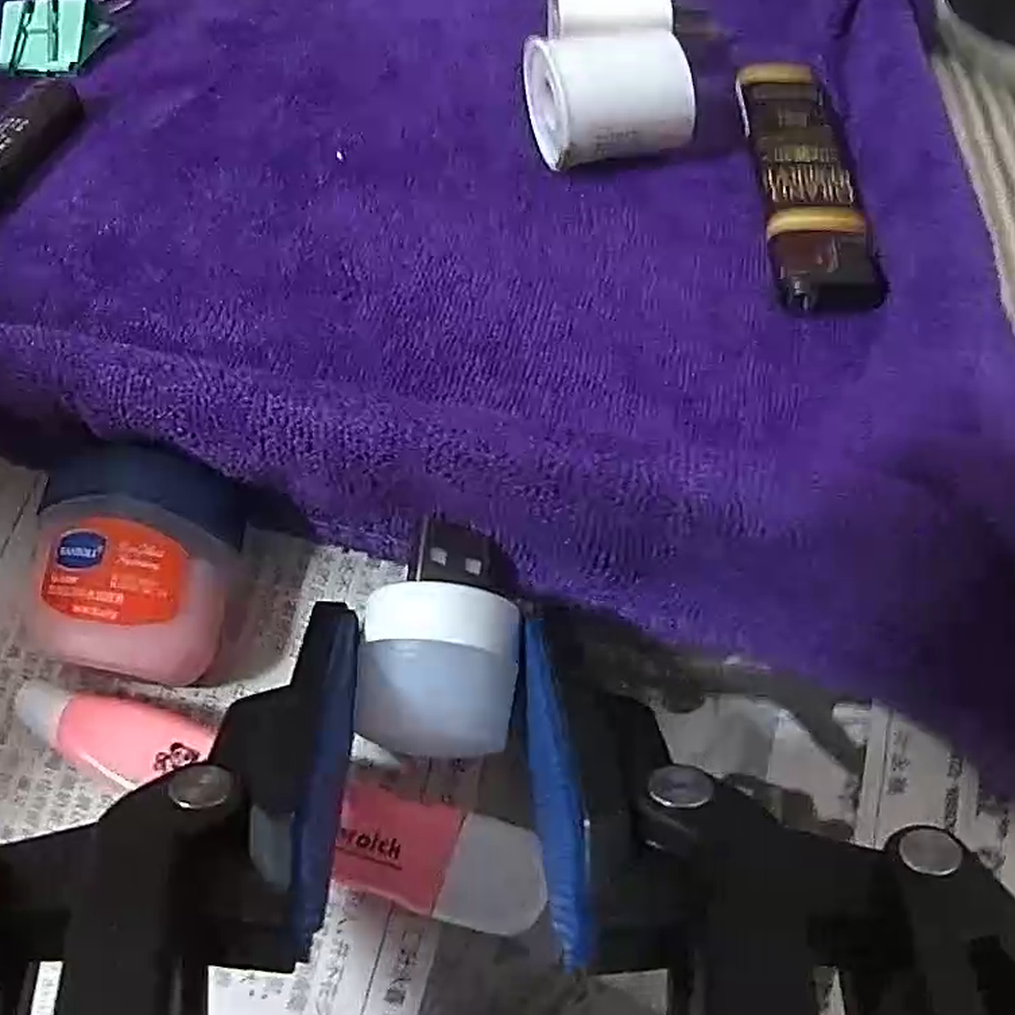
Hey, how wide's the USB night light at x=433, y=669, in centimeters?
About 2.2 centimeters
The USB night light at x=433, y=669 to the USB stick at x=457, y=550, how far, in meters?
About 0.017 meters
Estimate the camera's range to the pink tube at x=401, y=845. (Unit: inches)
About 4.0 inches
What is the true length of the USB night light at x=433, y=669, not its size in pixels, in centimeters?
About 3.4 centimeters
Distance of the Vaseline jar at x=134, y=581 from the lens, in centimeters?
About 11.8 centimeters
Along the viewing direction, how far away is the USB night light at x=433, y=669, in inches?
About 4.2 inches
